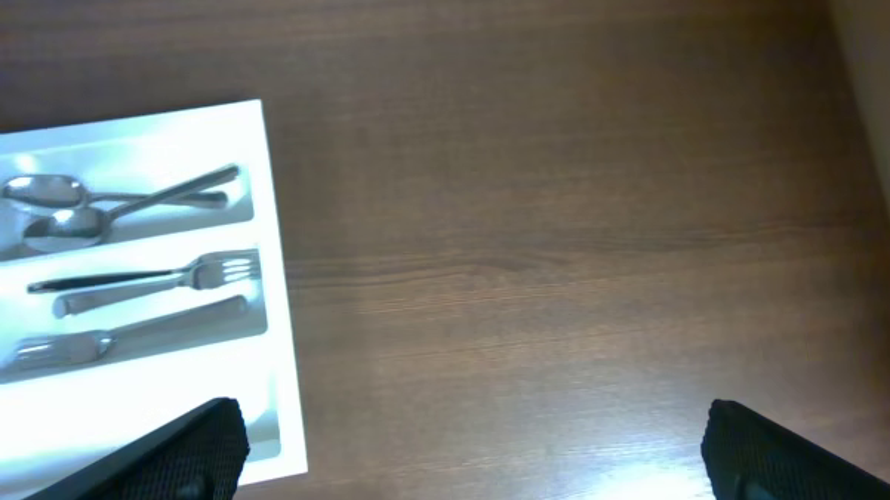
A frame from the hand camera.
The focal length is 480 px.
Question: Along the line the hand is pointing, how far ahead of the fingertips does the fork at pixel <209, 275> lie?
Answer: 33.0 centimetres

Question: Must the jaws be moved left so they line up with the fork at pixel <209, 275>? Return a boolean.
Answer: True

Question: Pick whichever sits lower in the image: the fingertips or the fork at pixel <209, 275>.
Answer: The fingertips

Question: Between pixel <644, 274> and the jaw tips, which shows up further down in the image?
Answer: The jaw tips

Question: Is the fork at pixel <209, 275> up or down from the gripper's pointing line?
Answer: Down

